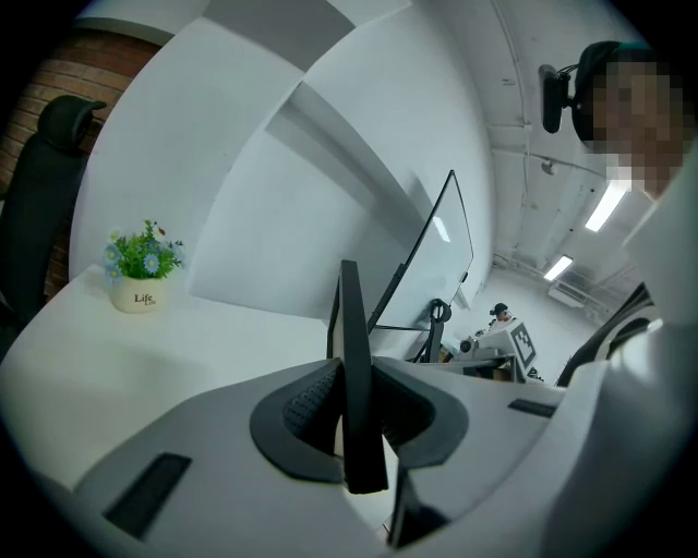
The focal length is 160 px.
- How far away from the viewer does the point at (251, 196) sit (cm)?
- ~50.2cm.
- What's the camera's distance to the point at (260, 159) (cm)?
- ~46.5cm.
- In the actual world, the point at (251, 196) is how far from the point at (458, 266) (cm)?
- ~149.7cm.
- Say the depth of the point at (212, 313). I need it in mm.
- ~360mm.
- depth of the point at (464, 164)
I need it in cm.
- ~103.3cm.
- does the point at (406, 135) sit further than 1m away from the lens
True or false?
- False.
